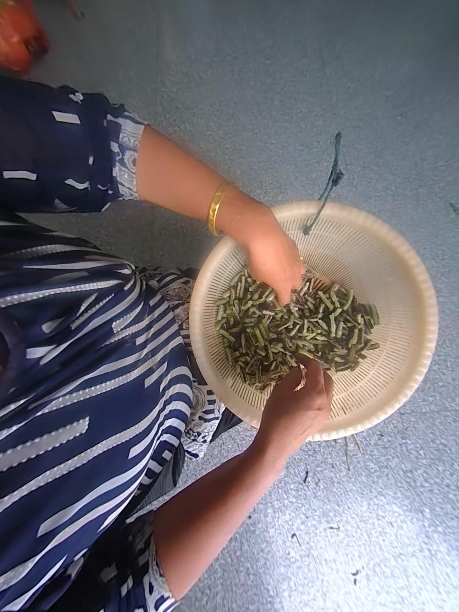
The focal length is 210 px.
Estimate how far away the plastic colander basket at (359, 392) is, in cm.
30.5
